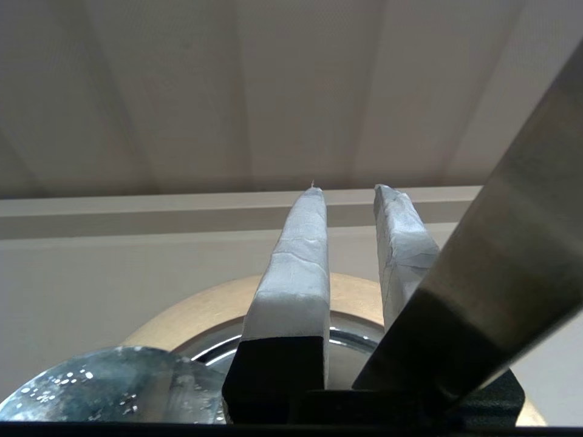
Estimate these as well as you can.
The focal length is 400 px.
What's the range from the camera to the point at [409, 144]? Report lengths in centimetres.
27.8 centimetres
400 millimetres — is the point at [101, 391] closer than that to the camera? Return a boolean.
true
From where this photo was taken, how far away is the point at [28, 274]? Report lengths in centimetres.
30.1 centimetres
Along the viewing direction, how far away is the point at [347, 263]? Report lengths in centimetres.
29.9 centimetres
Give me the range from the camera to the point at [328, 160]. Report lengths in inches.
11.5 inches
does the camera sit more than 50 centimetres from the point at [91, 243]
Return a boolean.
false
